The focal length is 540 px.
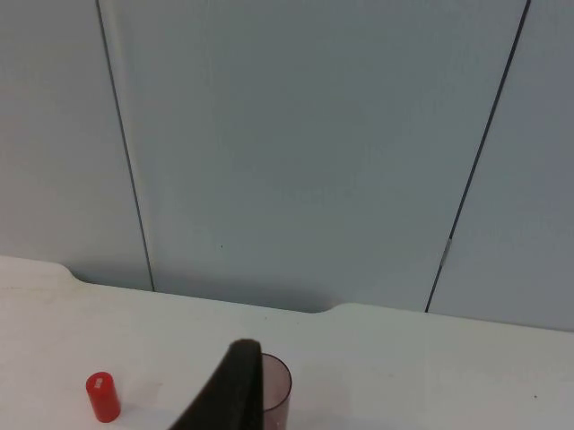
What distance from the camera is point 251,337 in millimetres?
746

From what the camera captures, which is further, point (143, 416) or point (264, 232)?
point (264, 232)

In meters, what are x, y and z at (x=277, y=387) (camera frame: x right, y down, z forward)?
(-0.009, 0.174, 0.604)

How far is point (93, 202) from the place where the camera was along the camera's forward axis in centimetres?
74.3

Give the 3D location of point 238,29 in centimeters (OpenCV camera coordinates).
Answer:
(-4.7, -20.1, 54.7)

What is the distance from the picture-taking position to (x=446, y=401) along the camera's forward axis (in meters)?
0.68

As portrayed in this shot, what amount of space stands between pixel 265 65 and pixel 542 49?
26.5cm

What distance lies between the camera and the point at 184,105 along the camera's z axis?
61.6 centimetres

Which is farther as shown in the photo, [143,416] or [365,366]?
[365,366]

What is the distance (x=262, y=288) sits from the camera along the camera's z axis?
80.8 centimetres

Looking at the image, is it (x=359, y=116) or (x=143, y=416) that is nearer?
(x=359, y=116)

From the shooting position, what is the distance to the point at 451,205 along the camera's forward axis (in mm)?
650

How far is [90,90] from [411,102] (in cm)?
35.7

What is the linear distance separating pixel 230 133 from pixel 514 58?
11.97 inches

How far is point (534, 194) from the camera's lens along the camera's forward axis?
24.52 inches

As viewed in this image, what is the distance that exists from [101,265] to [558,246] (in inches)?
24.81

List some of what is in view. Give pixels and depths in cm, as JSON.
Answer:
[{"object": "cup", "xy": [274, 394], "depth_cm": 60.7}, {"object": "red cylinder", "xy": [102, 396], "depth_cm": 61.0}]

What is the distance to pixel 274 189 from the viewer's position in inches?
26.65
